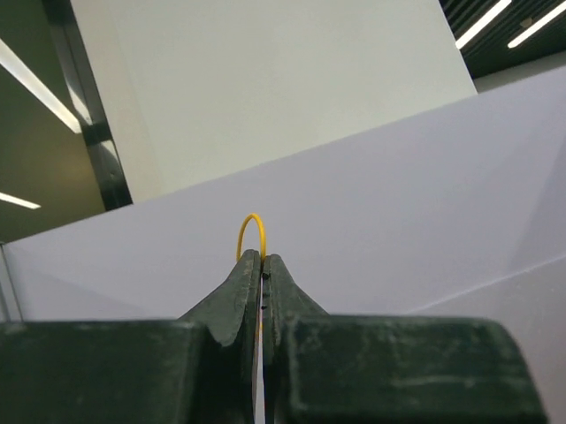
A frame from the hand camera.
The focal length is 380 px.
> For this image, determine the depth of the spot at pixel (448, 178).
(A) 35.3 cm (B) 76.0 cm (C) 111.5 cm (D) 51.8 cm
B
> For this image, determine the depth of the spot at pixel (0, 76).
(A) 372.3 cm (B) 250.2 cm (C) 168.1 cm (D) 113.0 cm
C
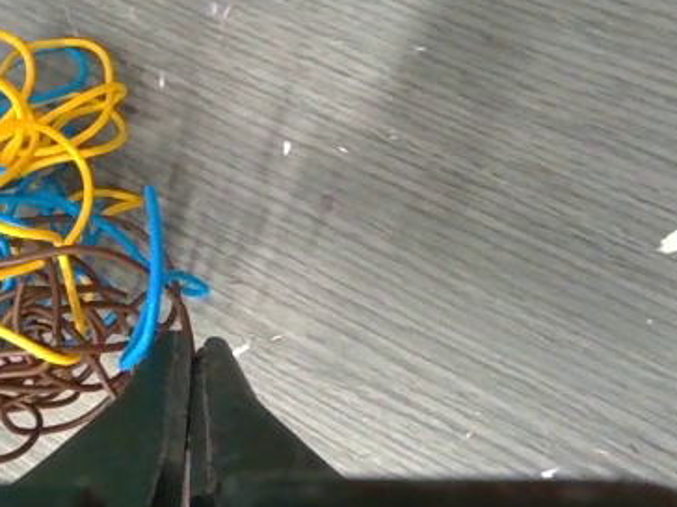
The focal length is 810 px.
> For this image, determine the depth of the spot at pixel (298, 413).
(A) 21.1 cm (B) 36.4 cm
A
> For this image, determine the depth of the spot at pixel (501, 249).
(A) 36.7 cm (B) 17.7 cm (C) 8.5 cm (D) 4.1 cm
B
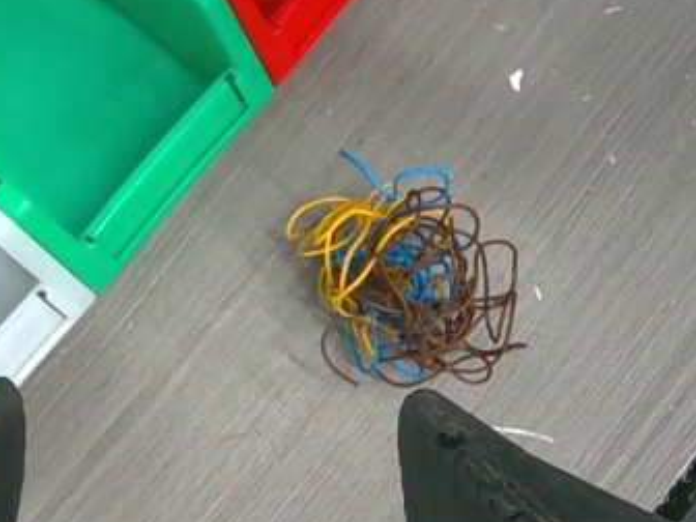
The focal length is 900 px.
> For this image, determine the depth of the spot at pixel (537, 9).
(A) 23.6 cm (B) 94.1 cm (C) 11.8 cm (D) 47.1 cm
D
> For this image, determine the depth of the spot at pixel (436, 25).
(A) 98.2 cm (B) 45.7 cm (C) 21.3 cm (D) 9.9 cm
B
